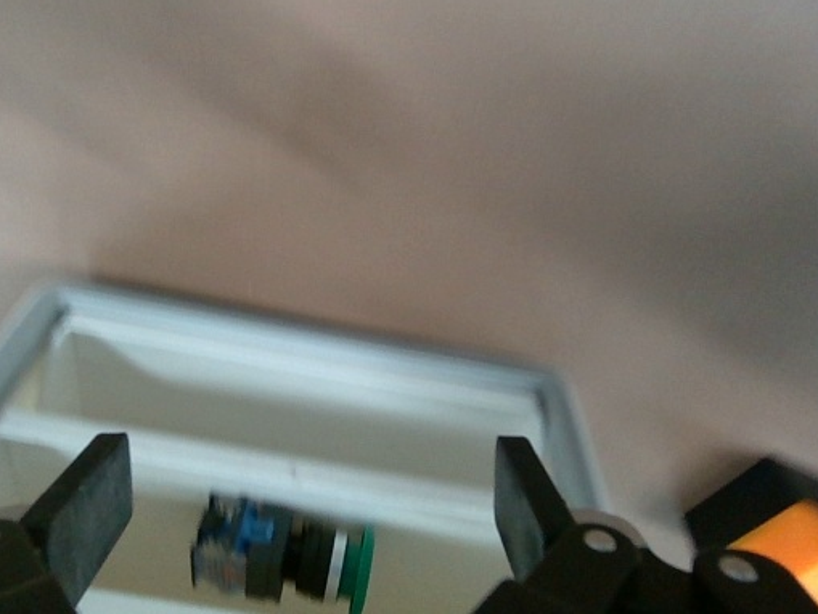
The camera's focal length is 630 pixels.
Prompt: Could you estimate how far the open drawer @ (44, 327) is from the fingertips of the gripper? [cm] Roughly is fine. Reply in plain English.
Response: The open drawer @ (44, 327) sits 20 centimetres from the gripper's fingertips.

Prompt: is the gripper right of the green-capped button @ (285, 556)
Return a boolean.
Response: true

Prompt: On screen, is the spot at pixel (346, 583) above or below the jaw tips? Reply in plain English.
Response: In the photo, the spot at pixel (346, 583) is below the jaw tips.

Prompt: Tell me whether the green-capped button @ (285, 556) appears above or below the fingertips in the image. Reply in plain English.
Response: In the image, the green-capped button @ (285, 556) is below the fingertips.

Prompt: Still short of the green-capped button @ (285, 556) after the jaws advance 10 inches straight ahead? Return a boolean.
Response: false

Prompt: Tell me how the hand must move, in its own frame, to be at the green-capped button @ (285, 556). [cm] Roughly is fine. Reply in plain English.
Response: The fingertips will meet the green-capped button @ (285, 556) after a gripper-frame move of 2 centimetres to the left, 9 centimetres down and 10 centimetres forward.

